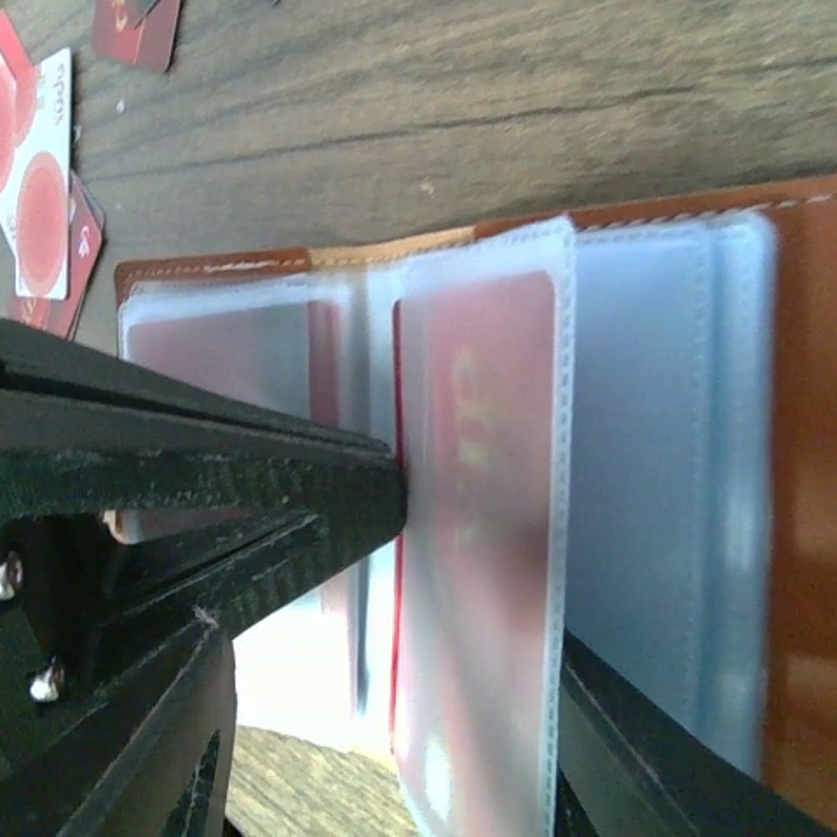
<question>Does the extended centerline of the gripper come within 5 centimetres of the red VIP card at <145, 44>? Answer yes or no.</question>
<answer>No</answer>
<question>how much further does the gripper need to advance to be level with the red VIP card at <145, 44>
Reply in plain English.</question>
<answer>Approx. 15.1 centimetres.</answer>
